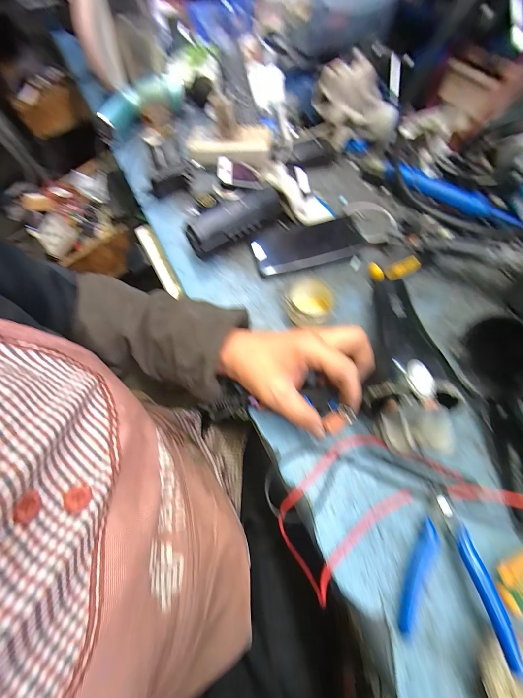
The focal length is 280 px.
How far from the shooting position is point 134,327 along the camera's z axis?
310mm

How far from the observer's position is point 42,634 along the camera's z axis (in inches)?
5.68

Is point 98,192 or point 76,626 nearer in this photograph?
point 76,626

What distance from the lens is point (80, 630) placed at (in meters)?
0.158

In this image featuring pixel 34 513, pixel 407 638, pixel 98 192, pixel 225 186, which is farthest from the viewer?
pixel 98 192

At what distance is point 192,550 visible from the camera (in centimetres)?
27.3

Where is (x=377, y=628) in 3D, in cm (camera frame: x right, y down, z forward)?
(9.7, 23.4, 23.2)

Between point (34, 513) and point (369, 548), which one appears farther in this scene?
point (369, 548)

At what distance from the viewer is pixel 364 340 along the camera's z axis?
27.6 cm

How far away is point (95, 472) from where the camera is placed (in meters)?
0.195

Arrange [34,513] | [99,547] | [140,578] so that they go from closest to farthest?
[34,513], [99,547], [140,578]

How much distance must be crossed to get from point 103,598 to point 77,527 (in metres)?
0.052

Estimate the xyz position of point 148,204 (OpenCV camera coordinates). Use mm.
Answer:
(-198, -253, 489)

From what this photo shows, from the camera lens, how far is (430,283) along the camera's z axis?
15.79 inches

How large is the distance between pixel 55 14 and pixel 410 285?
1226 millimetres

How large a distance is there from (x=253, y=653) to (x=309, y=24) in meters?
0.948

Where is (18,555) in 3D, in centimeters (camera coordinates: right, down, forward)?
(-12.2, 10.4, 14.0)

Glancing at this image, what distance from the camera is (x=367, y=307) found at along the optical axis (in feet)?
1.302

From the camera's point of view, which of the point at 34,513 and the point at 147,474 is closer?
the point at 34,513

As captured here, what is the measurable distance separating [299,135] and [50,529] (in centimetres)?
69.9

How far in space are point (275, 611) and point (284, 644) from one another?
35 mm

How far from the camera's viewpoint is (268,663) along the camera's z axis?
352mm

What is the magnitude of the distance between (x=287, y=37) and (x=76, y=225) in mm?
592
